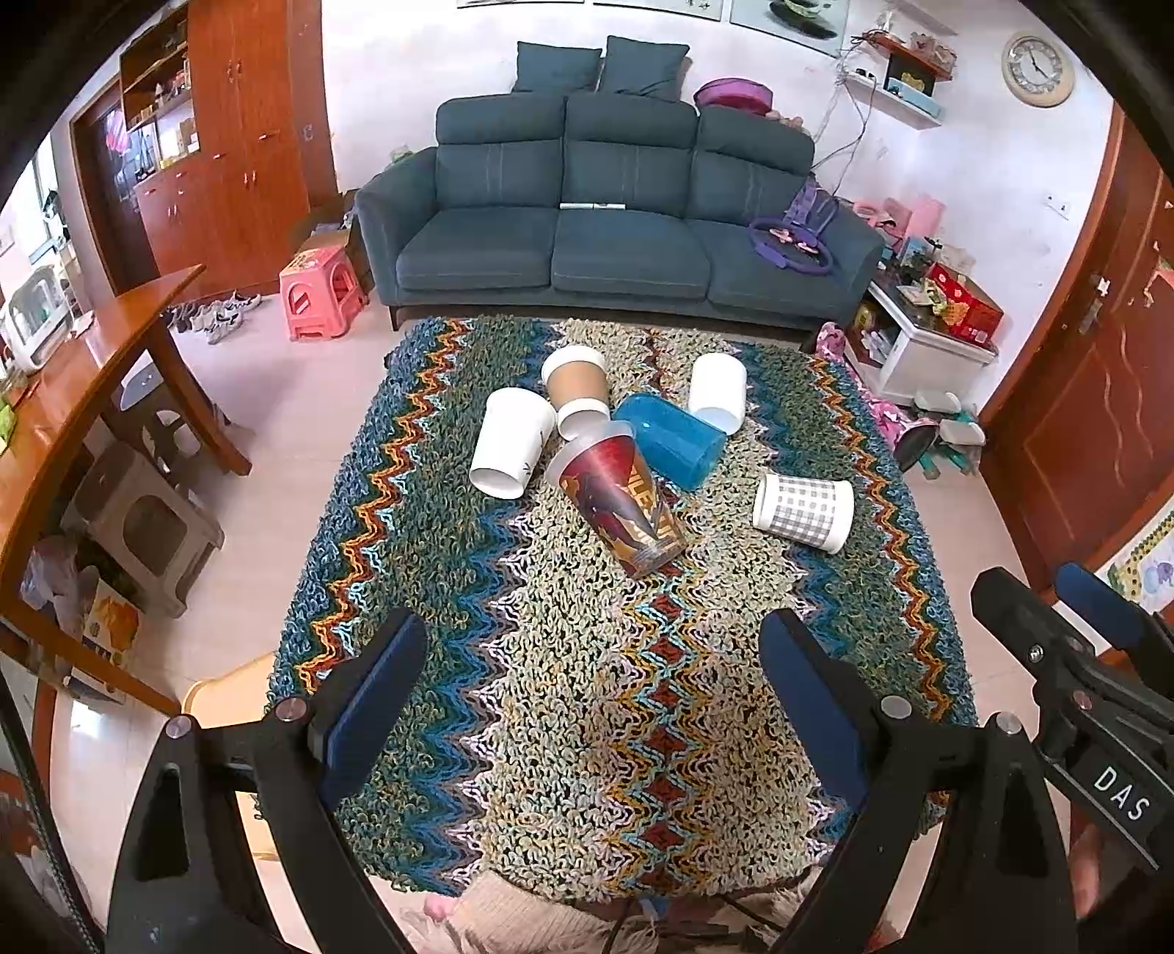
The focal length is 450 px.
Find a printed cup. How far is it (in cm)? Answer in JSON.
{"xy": [601, 468], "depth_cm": 35.3}
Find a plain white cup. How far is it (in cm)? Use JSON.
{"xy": [519, 419], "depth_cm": 39.8}
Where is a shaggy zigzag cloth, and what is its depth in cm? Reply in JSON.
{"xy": [593, 737], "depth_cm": 29.2}
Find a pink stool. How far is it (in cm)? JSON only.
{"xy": [323, 296], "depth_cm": 149.8}
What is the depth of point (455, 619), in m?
0.34
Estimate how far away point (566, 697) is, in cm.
30.9
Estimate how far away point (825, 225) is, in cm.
149.3
